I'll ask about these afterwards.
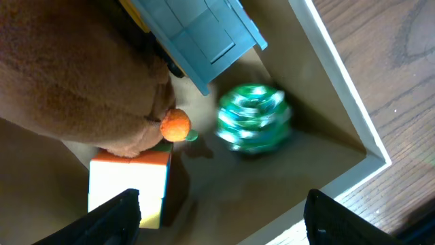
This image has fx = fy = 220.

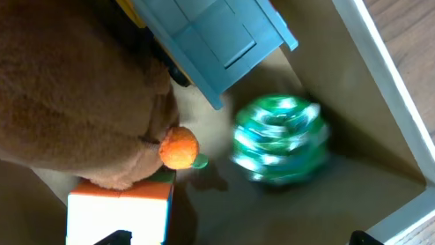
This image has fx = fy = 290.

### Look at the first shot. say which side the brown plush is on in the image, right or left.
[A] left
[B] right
[A]

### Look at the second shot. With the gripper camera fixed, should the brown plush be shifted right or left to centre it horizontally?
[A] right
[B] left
[A]

